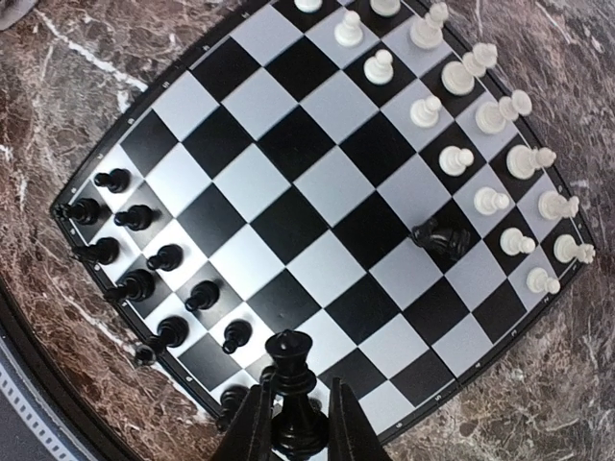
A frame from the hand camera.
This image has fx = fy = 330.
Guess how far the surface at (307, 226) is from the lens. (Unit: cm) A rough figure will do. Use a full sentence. The estimated depth of the surface at (307, 226) from the camera is 18 cm.
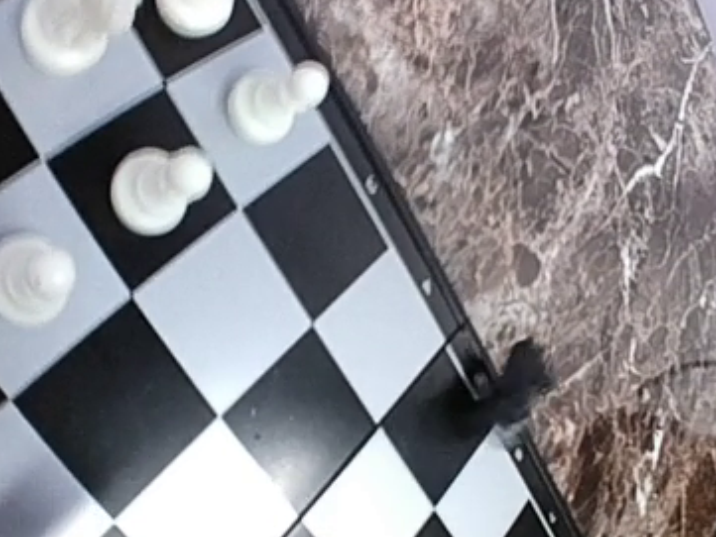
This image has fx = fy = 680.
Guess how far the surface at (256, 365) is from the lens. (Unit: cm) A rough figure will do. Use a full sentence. The estimated depth of the surface at (256, 365) from the camera is 15 cm.
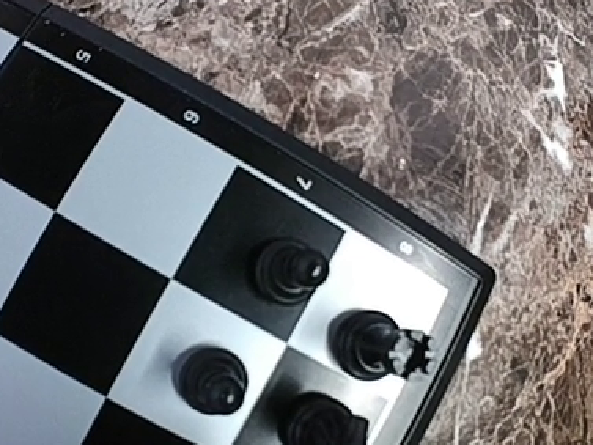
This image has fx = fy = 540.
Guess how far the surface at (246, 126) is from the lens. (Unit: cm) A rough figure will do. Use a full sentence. The estimated depth of the surface at (246, 126) from the camera is 13 cm.
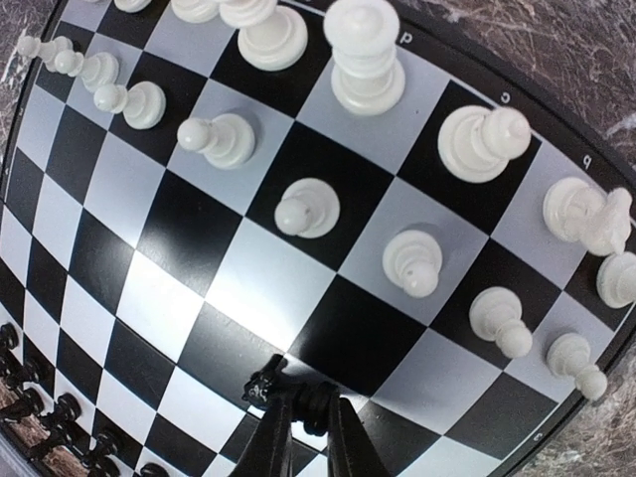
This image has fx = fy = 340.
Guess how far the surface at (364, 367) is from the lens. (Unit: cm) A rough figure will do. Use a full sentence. The estimated depth of the surface at (364, 367) from the camera is 10 cm.
